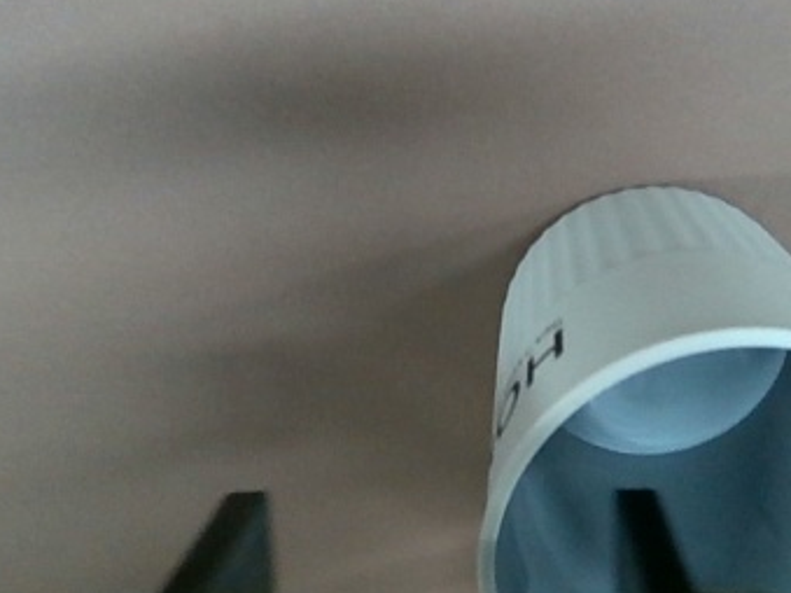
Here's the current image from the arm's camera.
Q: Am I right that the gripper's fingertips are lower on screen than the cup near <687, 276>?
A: Yes.
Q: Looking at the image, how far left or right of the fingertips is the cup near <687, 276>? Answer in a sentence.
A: Laterally, the cup near <687, 276> lies away from the gripper tips by 44 mm right.
